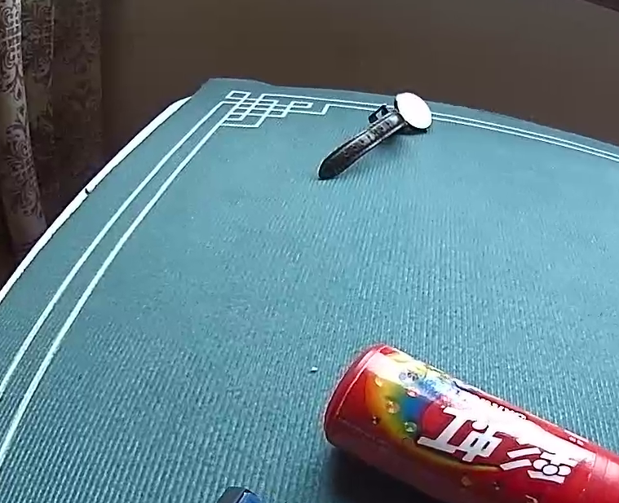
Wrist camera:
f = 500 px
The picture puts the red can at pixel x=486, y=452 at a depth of 110mm.
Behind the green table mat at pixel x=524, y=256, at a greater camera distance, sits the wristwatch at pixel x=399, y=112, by 107mm.
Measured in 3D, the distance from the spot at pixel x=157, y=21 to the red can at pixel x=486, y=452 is 614mm.
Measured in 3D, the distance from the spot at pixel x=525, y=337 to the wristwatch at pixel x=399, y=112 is 201mm.
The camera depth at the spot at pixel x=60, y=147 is 596mm.
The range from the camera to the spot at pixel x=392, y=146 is 317mm.
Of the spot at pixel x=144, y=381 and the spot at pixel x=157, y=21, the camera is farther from the spot at pixel x=157, y=21.
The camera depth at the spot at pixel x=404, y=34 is 524mm.
